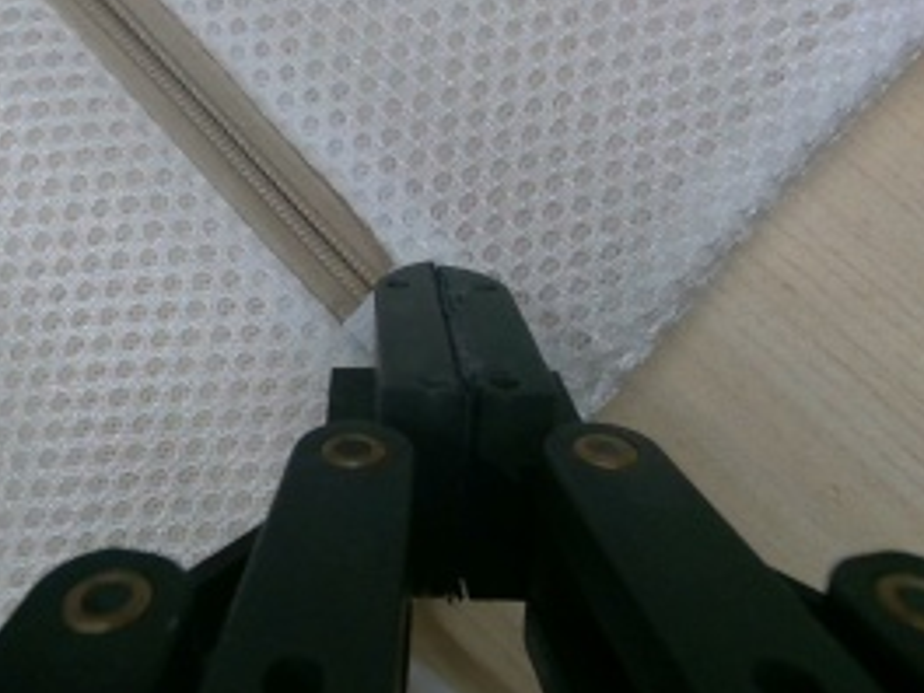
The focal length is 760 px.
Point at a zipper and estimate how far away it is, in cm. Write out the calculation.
Location: (208, 131)
Edge pixels: (135, 96), (198, 40)
Size in pixels = √((198 - 135)² + (96 - 40)²) = 84 px
Actual size ≈ 1.3 cm
Depth = focal length × actual size / size in pixels = 760 × 1.3 / 84 = 11.8 cm
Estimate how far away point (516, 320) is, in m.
0.084
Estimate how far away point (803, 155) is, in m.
0.108
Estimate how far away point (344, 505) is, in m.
0.062
